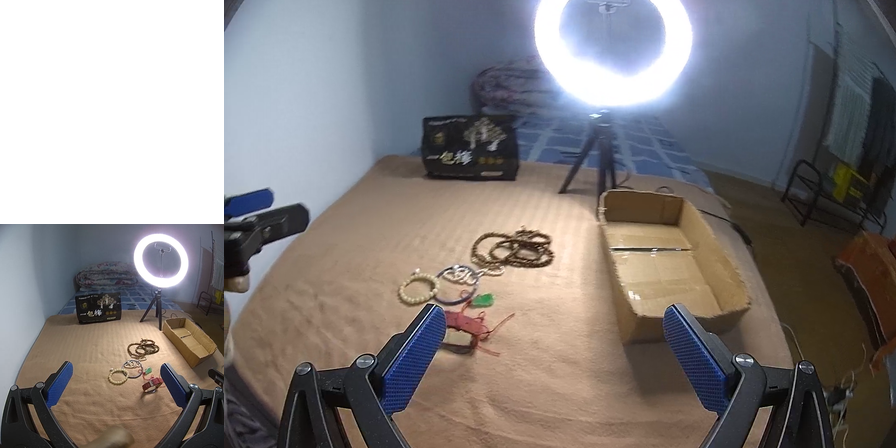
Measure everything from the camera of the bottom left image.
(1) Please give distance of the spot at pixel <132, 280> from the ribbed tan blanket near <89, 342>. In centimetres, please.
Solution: 98.0 centimetres
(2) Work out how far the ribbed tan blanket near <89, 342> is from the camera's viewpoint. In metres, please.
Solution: 0.445 metres
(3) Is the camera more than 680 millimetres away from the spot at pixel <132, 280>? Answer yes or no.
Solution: yes
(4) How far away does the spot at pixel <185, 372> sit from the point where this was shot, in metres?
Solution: 0.299 metres
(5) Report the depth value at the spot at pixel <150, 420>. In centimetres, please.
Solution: 19.9 centimetres
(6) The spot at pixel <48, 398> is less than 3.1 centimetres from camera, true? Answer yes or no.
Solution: no
